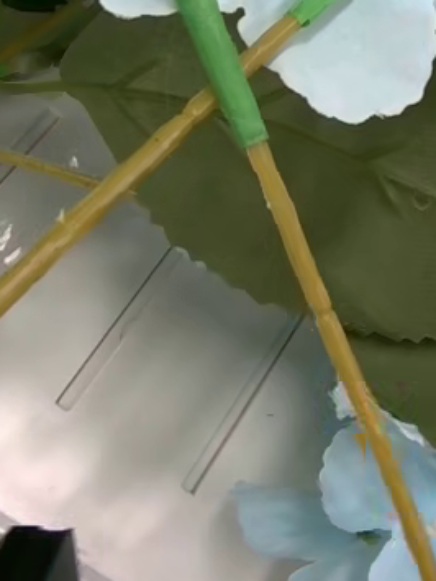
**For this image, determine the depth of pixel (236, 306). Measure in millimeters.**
222 mm

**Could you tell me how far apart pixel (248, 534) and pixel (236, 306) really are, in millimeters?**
71 mm

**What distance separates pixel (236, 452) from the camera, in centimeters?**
21.6 cm

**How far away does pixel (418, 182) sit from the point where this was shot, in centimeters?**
12.7 cm

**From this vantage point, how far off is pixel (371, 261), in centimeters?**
13.6 cm

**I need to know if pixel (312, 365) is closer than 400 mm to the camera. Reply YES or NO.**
YES

